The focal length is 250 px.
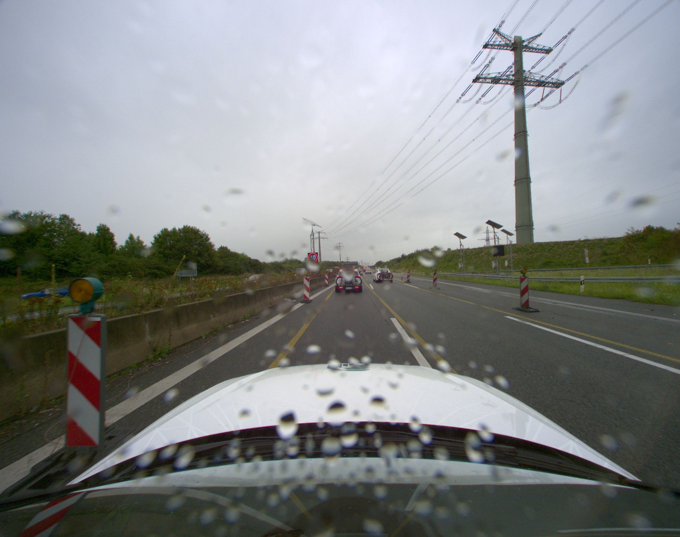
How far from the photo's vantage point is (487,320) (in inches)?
281

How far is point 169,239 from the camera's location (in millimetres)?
51971

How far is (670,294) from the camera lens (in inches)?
390

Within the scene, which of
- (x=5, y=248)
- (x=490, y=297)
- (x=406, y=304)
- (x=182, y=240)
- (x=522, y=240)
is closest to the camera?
(x=406, y=304)

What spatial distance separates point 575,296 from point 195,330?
15.8m

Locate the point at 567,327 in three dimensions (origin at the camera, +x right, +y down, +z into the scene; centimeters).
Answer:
(546, 146, 625)

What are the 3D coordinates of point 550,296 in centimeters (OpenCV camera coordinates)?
(1028, 144, 1273)

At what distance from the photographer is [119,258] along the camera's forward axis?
45.4 meters

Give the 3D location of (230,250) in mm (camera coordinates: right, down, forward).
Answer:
(-31284, -4502, 69412)

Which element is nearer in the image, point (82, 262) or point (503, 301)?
point (503, 301)

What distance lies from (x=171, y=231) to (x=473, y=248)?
71.5 meters

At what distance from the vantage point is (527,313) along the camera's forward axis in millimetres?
8450

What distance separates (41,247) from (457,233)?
6241cm

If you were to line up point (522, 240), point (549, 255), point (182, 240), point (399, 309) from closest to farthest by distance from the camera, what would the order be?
point (399, 309), point (549, 255), point (182, 240), point (522, 240)

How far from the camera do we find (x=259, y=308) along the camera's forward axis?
9281 millimetres

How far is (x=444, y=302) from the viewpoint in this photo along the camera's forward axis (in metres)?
11.2

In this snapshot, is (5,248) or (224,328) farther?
(5,248)

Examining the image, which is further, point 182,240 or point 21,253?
point 182,240

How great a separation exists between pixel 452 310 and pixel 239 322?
7106mm

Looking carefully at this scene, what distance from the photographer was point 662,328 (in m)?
6.01

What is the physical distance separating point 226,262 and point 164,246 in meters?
13.5

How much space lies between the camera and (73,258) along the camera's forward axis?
40.0 metres

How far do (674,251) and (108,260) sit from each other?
283 feet
